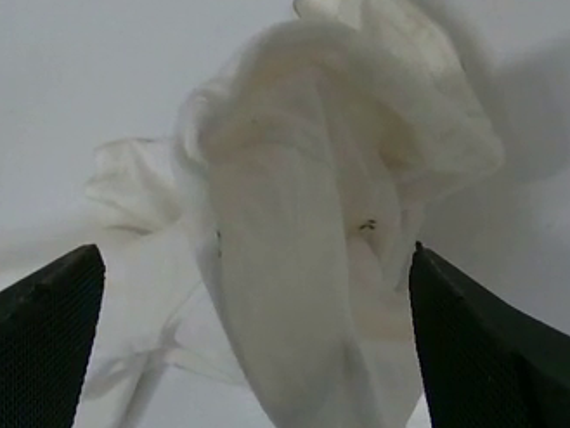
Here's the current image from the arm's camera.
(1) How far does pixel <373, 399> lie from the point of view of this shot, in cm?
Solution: 19.3
